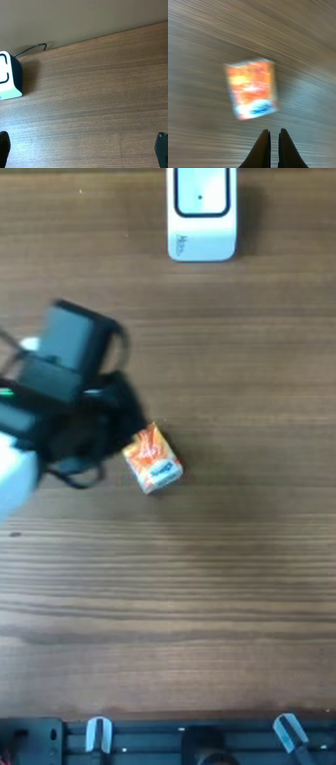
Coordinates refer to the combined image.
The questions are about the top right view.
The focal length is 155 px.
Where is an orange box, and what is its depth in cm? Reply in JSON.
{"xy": [251, 89], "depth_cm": 19.6}
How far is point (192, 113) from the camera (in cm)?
19.8
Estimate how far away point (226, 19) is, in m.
0.188
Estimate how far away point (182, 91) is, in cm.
18.7
